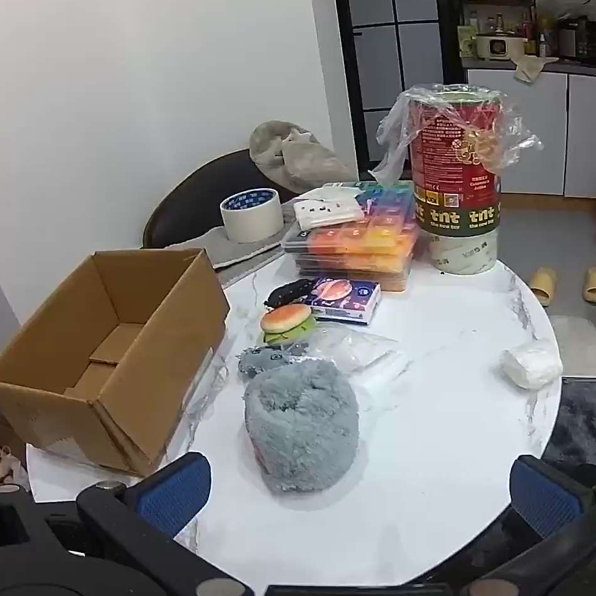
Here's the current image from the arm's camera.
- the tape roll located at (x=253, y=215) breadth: 83 mm.
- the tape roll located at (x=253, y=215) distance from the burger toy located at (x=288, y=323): 250 mm.
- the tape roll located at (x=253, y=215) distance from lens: 605 mm.
